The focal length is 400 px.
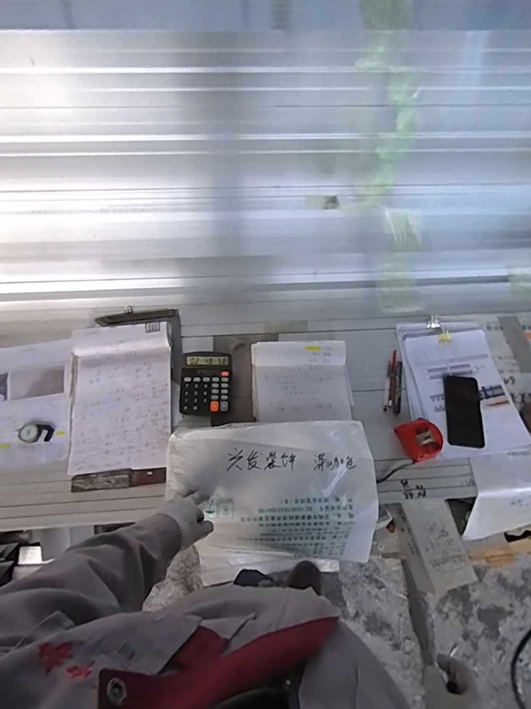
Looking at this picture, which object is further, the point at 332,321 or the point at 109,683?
the point at 332,321

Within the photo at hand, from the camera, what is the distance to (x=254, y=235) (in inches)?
42.92

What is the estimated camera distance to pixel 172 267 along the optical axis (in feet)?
3.444

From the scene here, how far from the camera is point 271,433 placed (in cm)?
84.4

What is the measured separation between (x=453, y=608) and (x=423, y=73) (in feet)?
5.068

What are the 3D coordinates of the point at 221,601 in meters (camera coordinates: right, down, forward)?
(-0.044, 0.242, 0.391)

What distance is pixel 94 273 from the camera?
3.425 feet

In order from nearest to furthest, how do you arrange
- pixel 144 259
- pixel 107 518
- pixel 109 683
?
pixel 109 683 < pixel 107 518 < pixel 144 259

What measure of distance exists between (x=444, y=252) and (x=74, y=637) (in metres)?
1.114

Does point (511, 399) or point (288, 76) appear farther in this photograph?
point (288, 76)

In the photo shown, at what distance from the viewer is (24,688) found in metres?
0.214

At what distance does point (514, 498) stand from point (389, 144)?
3.119 ft

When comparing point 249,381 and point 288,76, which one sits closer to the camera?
point 249,381

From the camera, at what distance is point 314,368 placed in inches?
37.06

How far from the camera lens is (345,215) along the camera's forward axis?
1.105m

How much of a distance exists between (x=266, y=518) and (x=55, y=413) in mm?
513

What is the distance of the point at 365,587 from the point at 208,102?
5.140ft

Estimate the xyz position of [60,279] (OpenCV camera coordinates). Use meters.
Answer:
(-0.532, -0.196, 1.033)

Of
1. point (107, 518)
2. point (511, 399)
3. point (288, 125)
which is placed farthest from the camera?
point (288, 125)

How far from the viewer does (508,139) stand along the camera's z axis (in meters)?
1.151

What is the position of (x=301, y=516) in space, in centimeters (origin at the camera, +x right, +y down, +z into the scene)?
(7.4, 33.2, 81.4)

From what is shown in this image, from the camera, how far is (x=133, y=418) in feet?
2.868

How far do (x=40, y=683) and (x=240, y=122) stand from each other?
4.301 feet
